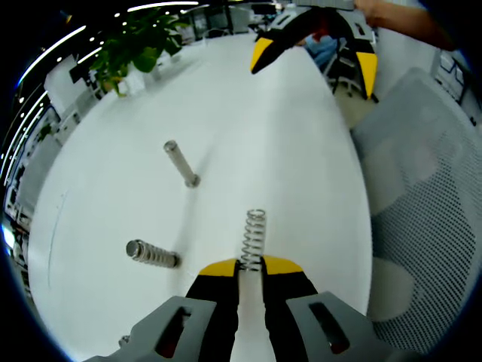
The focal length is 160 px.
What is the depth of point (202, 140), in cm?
20.2
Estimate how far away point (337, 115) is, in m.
0.21
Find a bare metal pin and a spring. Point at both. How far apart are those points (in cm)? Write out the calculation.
Bare metal pin: at (181, 164), depth ≈ 13.7 cm
Spring: at (254, 236), depth ≈ 13.2 cm
Difference across the image ≈ 9.2 cm
Depth difference = 13.7 - 13.2 = 0.5 cm
Straight-line distance = sqrt(difference across the image^2 + depth difference^2) = sqrt(9.2^2 + 0.5^2) = 9.2 cm
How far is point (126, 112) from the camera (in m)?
0.32
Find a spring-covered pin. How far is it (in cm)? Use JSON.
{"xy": [152, 254], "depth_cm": 9.2}
